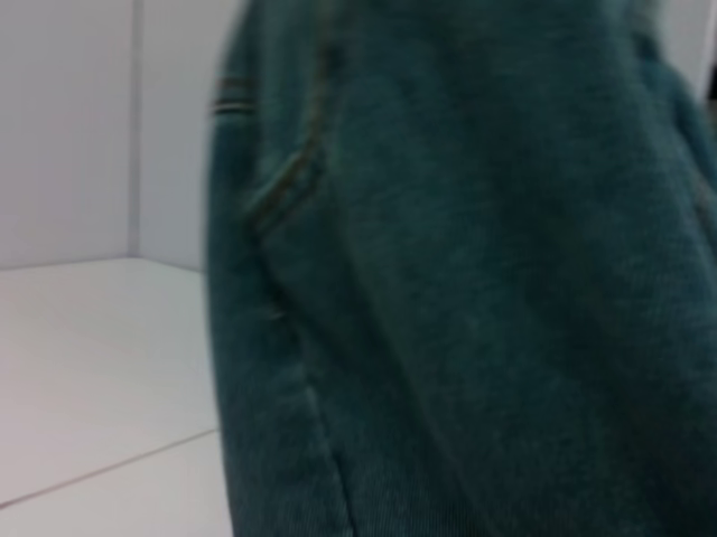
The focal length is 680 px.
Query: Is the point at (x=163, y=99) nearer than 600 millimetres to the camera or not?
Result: no
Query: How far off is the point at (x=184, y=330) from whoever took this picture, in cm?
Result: 66.3 centimetres
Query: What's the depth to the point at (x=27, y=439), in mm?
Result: 426 millimetres
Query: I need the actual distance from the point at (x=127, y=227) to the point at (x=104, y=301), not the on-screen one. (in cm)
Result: 24.0 centimetres
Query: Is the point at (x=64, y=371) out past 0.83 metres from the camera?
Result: no
